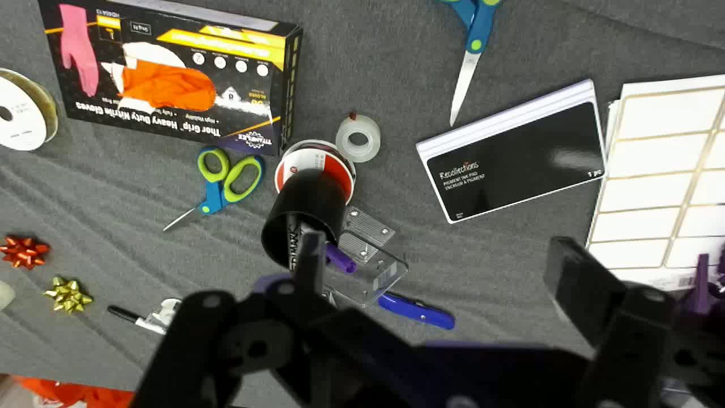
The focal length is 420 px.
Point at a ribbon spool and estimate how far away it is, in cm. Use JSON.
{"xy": [29, 108], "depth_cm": 50.3}
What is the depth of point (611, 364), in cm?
8.0
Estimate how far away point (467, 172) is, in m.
0.51
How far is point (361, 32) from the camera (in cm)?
44.2
